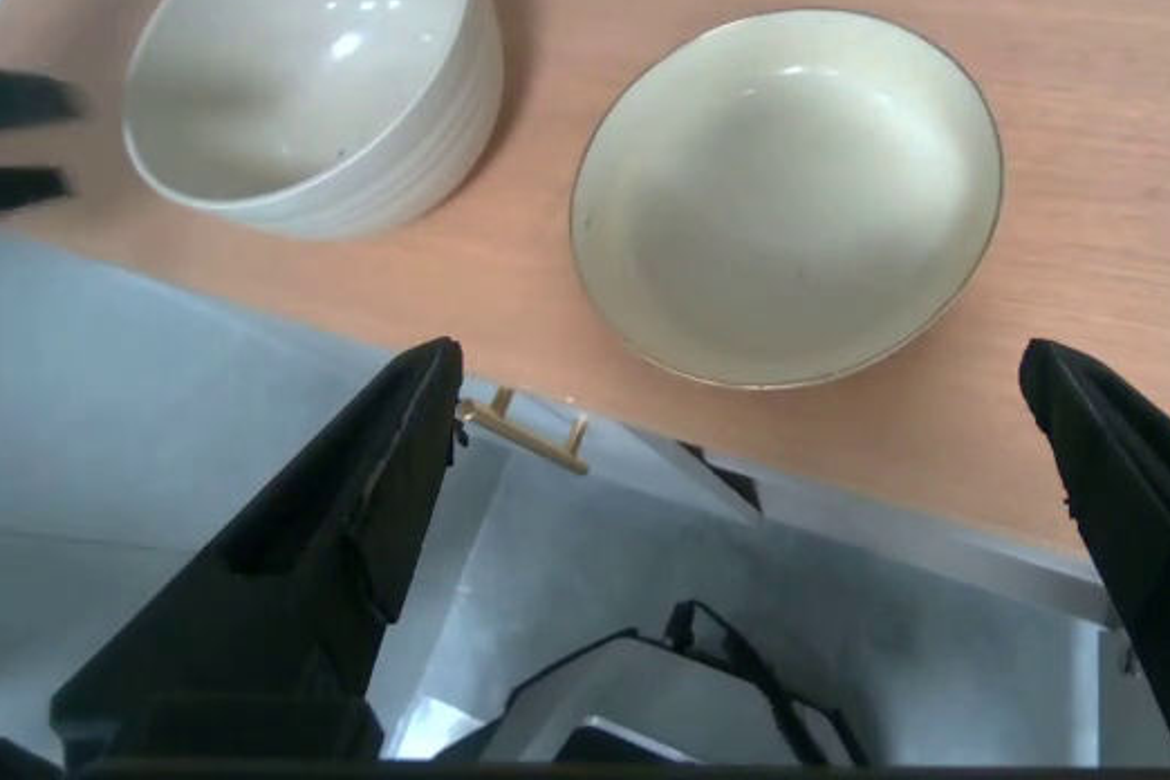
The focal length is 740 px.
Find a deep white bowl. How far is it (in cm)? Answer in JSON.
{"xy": [314, 97], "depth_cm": 31.1}
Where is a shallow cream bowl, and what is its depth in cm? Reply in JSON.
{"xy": [787, 193], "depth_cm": 26.6}
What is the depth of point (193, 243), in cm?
33.9
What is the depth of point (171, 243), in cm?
34.2
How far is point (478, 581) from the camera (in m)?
1.05
